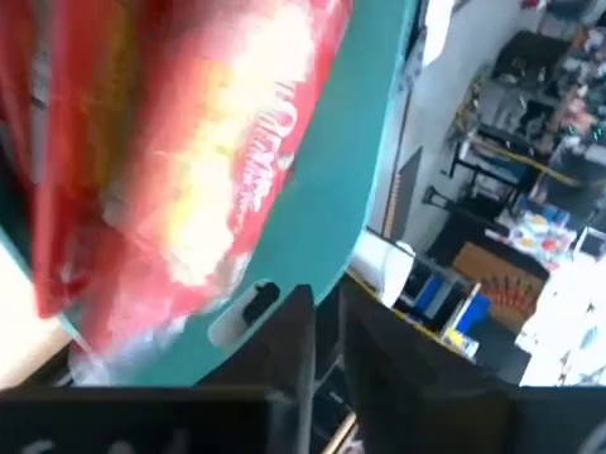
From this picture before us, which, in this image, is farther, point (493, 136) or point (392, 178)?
point (493, 136)

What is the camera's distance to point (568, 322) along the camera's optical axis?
4344 millimetres

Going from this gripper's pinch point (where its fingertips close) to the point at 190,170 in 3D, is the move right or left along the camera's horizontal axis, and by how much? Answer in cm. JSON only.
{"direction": "left", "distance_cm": 4.8}

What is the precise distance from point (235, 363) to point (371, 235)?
2553 mm

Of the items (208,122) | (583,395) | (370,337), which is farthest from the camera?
(208,122)

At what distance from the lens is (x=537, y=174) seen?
3.88m

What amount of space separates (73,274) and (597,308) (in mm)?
5211

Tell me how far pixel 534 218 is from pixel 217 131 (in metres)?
5.12

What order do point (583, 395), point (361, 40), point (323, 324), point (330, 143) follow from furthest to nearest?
point (323, 324), point (330, 143), point (361, 40), point (583, 395)

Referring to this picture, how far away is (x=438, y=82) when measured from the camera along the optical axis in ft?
9.80

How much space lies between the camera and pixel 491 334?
2831 mm

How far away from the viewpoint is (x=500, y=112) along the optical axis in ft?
14.14

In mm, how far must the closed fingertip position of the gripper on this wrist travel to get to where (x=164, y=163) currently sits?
76

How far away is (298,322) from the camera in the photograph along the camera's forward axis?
3.15 inches

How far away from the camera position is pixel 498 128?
430.6cm

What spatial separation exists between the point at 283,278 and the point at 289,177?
68 mm

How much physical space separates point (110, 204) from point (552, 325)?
5160 millimetres

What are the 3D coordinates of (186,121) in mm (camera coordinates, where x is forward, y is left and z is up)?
(138, 40, 36)

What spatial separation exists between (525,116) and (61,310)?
482.9 centimetres

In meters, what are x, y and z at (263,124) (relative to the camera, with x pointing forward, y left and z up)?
(0.154, 0.015, 0.039)

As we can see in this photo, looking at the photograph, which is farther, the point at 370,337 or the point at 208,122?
the point at 208,122

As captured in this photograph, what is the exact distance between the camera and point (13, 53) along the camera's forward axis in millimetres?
123

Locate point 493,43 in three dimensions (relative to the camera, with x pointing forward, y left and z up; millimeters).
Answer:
(3549, -1636, 1584)

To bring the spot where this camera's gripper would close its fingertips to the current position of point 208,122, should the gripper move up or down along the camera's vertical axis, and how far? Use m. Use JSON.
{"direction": "up", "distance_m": 0.055}

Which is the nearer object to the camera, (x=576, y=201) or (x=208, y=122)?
(x=208, y=122)

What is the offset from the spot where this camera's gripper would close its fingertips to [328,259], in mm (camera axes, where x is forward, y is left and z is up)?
(164, -10, -2)

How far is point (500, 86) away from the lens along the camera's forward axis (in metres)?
4.03
